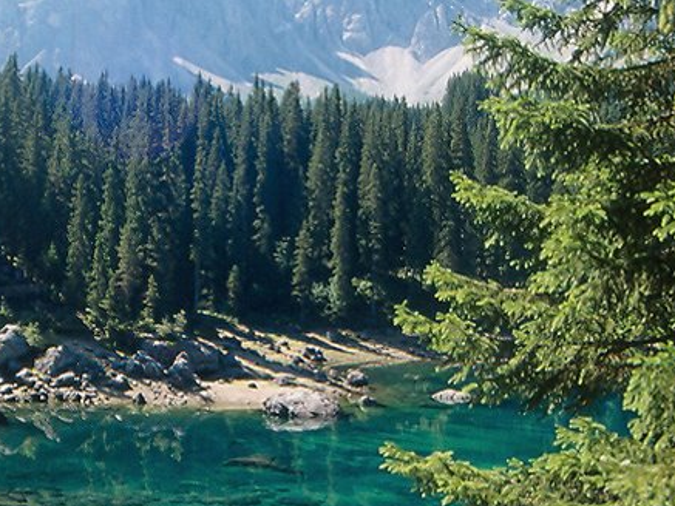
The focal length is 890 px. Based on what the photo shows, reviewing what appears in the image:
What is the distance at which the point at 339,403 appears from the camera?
57161 mm

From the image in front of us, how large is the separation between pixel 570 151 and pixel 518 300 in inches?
68.8

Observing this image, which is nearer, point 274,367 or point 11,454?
point 11,454

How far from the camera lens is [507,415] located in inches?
2180

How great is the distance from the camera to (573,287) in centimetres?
911

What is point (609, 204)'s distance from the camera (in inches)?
352

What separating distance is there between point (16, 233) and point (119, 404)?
29484 millimetres

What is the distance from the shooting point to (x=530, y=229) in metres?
10.3

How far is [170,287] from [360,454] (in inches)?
1363

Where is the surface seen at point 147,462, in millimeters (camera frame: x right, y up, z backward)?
(-9351, -10286, -43633)

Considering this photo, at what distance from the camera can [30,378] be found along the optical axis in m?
57.6

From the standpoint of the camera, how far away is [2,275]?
76825 mm

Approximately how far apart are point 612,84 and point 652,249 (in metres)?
2.17

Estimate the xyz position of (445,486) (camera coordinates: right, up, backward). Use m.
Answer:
(1.12, -2.44, -9.40)

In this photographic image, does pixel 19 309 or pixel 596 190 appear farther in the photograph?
pixel 19 309

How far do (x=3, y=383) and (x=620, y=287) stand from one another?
54681 mm

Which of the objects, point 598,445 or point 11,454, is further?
point 11,454

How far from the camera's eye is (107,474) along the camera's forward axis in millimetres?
41041

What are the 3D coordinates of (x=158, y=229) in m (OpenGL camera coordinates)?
(-15.47, 2.07, -76.13)

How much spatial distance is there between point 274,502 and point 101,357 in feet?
96.5

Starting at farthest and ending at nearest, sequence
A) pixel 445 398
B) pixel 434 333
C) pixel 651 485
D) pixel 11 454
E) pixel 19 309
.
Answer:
pixel 19 309 → pixel 445 398 → pixel 11 454 → pixel 434 333 → pixel 651 485

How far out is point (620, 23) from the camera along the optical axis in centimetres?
1082

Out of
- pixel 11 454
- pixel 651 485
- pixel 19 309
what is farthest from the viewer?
pixel 19 309
